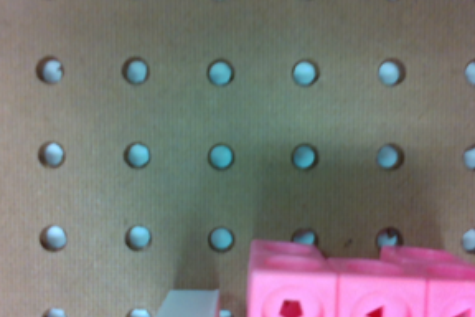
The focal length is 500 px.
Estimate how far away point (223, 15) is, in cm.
15.0
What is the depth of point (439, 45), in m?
0.150
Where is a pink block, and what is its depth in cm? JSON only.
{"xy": [380, 299], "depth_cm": 11.4}
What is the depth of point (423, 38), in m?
0.150
